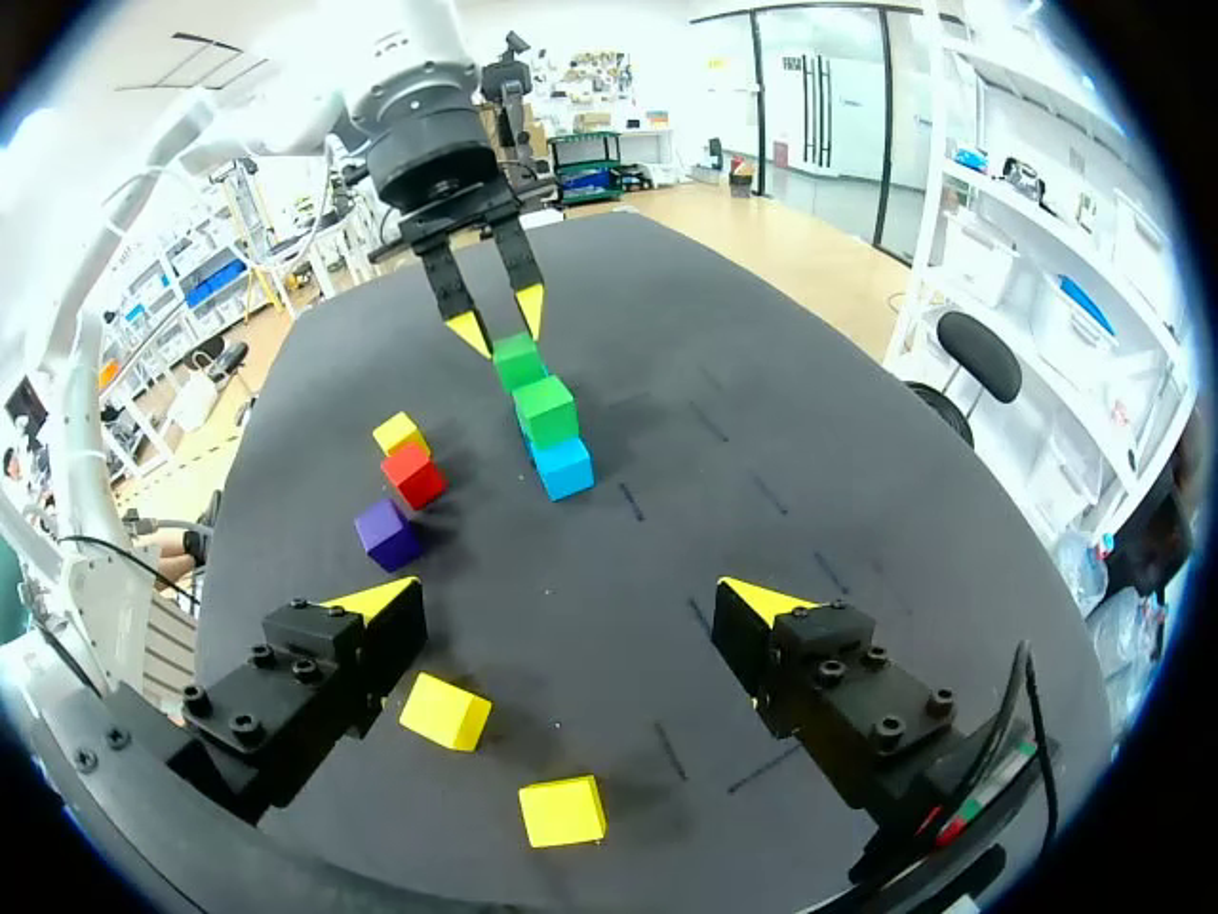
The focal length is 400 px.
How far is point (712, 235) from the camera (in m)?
2.59
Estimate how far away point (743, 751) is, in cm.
14.1
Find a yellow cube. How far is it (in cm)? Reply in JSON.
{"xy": [442, 713], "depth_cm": 14.4}
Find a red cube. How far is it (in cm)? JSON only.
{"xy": [408, 467], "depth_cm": 25.2}
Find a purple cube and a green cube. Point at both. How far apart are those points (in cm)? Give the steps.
Purple cube: at (387, 537), depth ~ 21.5 cm
Green cube: at (547, 417), depth ~ 23.4 cm
Difference in the image plane ~ 11.9 cm
Depth difference = 23.4 - 21.5 = 1.9 cm
Total distance = sqrt(difference in the image plane**2 + depth difference**2) = sqrt(11.9**2 + 1.9**2) = 12.1 cm
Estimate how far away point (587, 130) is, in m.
3.19
